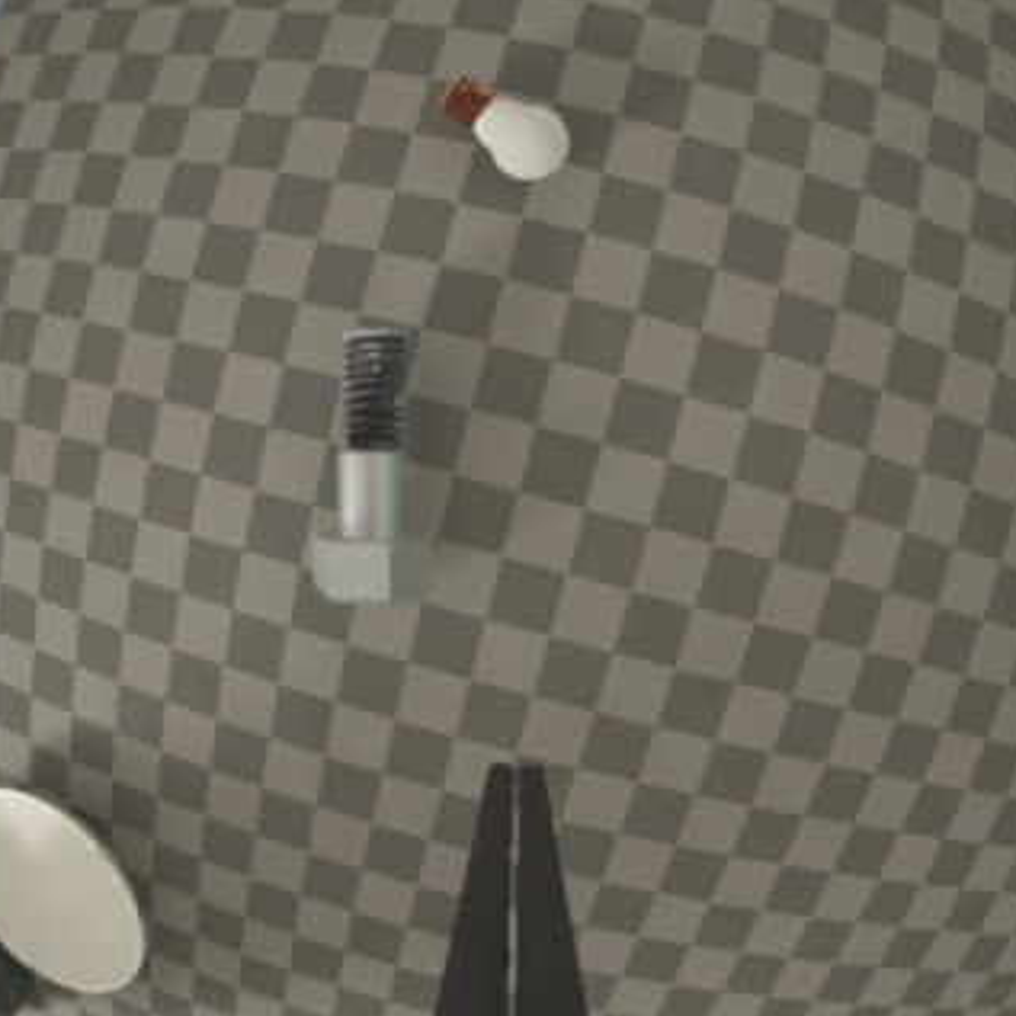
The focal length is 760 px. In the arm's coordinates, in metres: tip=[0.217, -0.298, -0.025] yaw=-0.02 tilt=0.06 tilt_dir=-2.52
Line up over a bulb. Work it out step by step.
Bulb: pixel (511, 129)
Where the gripper would land: (530, 676)
Gap right in the picture ≈ -0.008 m
Gap up in the picture ≈ 0.163 m
Picture right, in the arm's axes = (cos(yaw), sin(yaw)) = (cos(-0.02), sin(-0.02)) = (1.000, -0.020)
Picture up, in the arm's axes = (-sin(yaw), cos(yaw)) = (0.020, 1.000)
Move = gap right × picture right + gap up × picture up = -0.008 × (1.000, -0.020) + 0.163 × (0.020, 1.000) = (-0.005, 0.163) m
Goal = tip + move = (0.217, -0.298) + (-0.005, 0.163) = (0.212, -0.135) m
Length of the move = √((-0.005)² + 0.163²) = 0.163 m
Already lined up (within 0.02 m)? 0.163 ≥ 0.02, so no
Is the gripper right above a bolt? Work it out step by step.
Bolt: pixel (373, 485)
Where the gripper would land: (530, 676)
Gap right in the picture ≈ -0.043 m
Gap up in the picture ≈ 0.060 m
Picture right, in the arm's axes = (cos(yaw), sin(yaw)) = (cos(-0.02), sin(-0.02)) = (1.000, -0.020)
Picture up, in the arm's axes = (-sin(yaw), cos(yaw)) = (0.020, 1.000)
Move = gap right × picture right + gap up × picture up = -0.043 × (1.000, -0.020) + 0.060 × (0.020, 1.000) = (-0.042, 0.061) m
Goal = tip + move = (0.217, -0.298) + (-0.042, 0.061) = (0.175, -0.237) m
Length of the move = √((-0.042)² + 0.061²) = 0.074 m
Lined up (within 0.02 m)? 0.074 ≥ 0.02, so no
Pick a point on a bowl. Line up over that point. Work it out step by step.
Bowl: pixel (49, 889)
Where the gripper would land: (530, 676)
Gap right in the picture ≈ -0.201 m
Gap up in the picture ≈ -0.113 m
Picture right, in the arm's axes = (cos(yaw), sin(yaw)) = (cos(-0.02), sin(-0.02)) = (1.000, -0.020)
Picture up, in the arm's axes = (-sin(yaw), cos(yaw)) = (0.020, 1.000)
Move = gap right × picture right + gap up × picture up = -0.201 × (1.000, -0.020) + (-0.113) × (0.020, 1.000) = (-0.203, -0.109) m
Goal = tip + move = (0.217, -0.298) + (-0.203, -0.109) = (0.014, -0.407) m
Length of the move = √((-0.203)² + (-0.109)²) = 0.230 m
Already lined up (within 0.02 m)? 0.230 ≥ 0.02, so no
